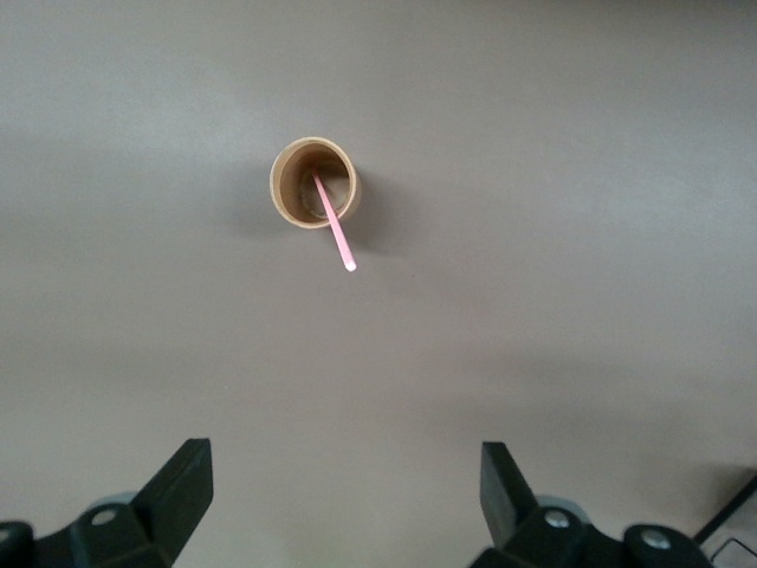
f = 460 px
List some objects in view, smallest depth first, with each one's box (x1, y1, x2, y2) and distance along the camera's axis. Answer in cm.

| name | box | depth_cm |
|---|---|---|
| pink plastic stick | [312, 168, 357, 272] | 36.7 |
| brown paper cup | [270, 137, 362, 228] | 49.3 |

